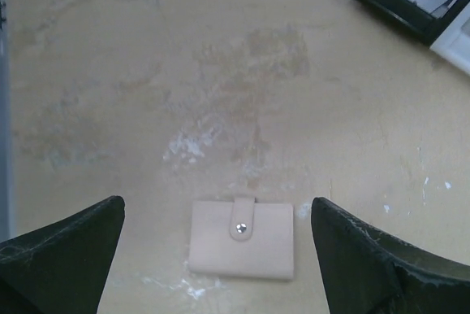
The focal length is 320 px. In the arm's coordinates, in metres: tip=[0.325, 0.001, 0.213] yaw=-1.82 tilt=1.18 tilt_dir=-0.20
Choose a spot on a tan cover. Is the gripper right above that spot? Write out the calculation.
Tan cover: at (259, 252)
Going straight down, the gripper lands at: (244, 238)
Error right in the picture ≈ 0.014 m
Error up in the picture ≈ -0.014 m
Picture right, in the arm's axes = (cos(yaw), sin(yaw)) = (cos(-1.82), sin(-1.82)) = (-0.247, -0.969)
Picture up, in the arm's axes = (-sin(yaw), cos(yaw)) = (0.969, -0.247)
Move = error right × picture right + error up × picture up = 0.014 × (-0.247, -0.969) + (-0.014) × (0.969, -0.247) = (-0.017, -0.010) m
Goal = tip + move = (0.325, 0.001) + (-0.017, -0.010) = (0.308, -0.009) m
Distance to move = √((-0.017)² + (-0.010)²) = 0.01972 m
Lined up (within 0.02 m)? 0.01972 < 0.02, so yes
